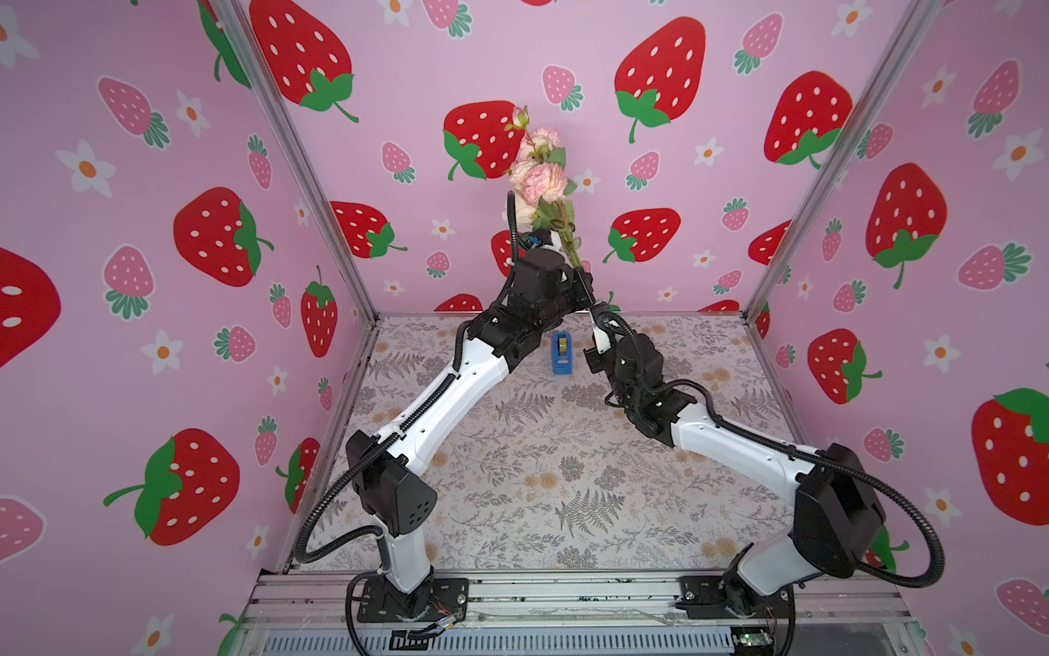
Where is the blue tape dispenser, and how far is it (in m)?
(563, 343), 1.085 m
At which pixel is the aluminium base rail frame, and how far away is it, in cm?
(283, 614), 73.8 cm
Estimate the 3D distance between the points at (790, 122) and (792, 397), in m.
0.677
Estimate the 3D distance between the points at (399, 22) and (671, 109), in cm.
54.8
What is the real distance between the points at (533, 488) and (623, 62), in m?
0.890
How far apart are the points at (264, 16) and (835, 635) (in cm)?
151.2
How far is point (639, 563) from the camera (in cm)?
79.2
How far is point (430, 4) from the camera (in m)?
0.709
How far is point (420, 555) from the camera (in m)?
0.628
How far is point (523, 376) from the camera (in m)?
1.083
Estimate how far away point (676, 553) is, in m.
0.805
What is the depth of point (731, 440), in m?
0.527
